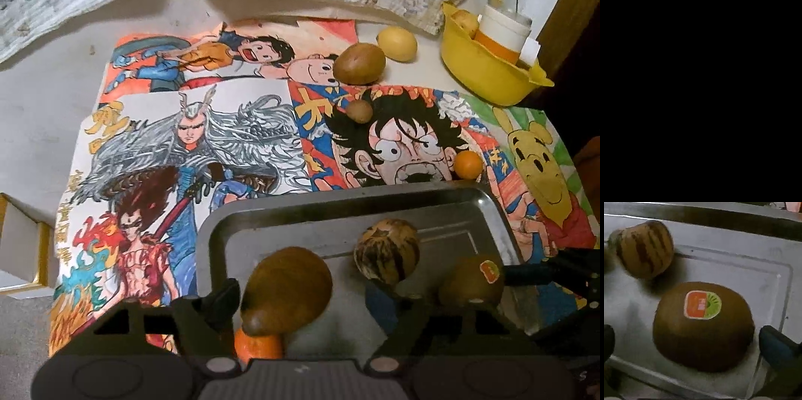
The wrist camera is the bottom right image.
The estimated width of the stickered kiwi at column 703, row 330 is 6.4 cm.
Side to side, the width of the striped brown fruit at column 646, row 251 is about 4.5 cm.
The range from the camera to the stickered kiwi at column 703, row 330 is 14.2 cm.
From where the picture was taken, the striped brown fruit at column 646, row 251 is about 18.9 cm away.
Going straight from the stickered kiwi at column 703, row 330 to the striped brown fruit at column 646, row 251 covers 7.7 cm.
